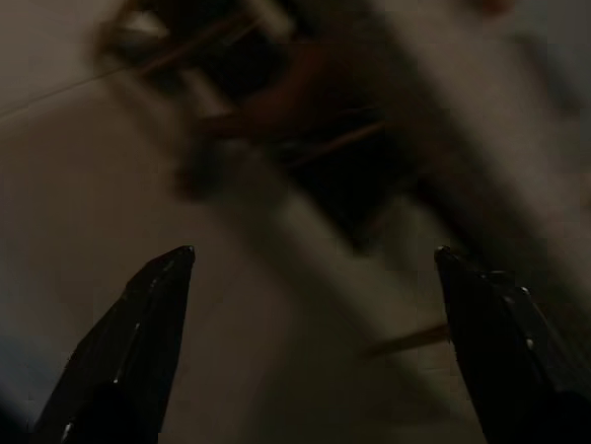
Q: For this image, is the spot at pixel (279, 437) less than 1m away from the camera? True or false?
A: True
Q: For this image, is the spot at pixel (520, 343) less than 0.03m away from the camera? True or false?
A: False
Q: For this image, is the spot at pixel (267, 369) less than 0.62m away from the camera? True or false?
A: False
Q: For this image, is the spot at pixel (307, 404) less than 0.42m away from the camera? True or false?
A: False
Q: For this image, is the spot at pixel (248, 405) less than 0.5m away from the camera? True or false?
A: False
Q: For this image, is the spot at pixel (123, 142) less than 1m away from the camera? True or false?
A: True
